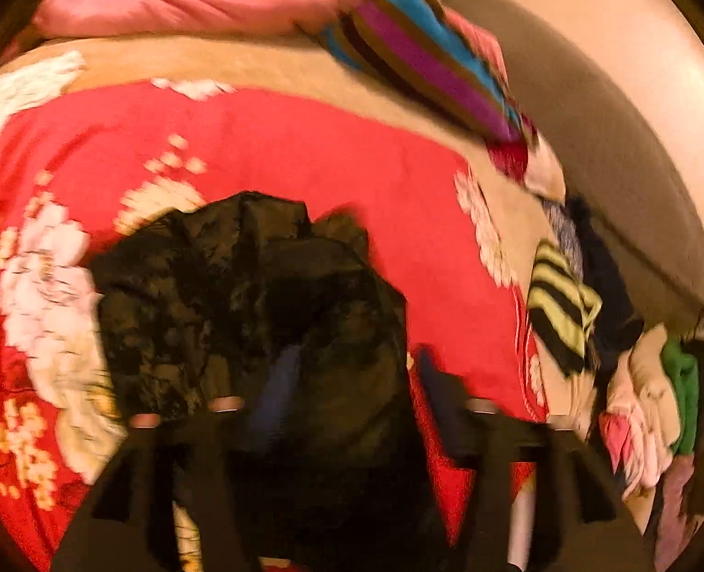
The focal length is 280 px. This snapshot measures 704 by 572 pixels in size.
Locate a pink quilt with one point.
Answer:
(169, 13)

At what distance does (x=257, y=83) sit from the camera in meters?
0.350

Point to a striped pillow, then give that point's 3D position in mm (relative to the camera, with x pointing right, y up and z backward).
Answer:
(426, 59), at (149, 454, -418)

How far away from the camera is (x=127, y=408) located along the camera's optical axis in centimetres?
12.5

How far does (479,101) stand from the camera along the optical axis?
0.501 m

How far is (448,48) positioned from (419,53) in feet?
0.203

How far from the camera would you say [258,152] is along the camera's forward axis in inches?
11.19

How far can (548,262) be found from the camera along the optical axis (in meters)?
0.493

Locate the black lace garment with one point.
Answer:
(243, 302)

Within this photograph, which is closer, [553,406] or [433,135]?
[553,406]

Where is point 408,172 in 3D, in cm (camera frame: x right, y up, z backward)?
(8.6, 17.2, -39.8)

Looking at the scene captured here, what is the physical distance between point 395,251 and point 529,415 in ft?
1.084

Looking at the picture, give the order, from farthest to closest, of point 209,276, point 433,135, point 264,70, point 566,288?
point 433,135, point 566,288, point 264,70, point 209,276

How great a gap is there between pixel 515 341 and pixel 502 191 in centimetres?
38.8

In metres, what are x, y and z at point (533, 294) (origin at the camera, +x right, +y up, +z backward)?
(0.333, -0.016, -0.444)

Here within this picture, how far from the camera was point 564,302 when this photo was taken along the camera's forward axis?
431mm

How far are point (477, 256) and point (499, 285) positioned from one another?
0.061 metres

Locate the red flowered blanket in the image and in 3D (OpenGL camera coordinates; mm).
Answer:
(307, 146), at (-56, 175, -321)

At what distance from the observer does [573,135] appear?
0.736 metres

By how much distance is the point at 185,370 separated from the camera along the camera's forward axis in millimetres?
155

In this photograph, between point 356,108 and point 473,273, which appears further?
point 356,108
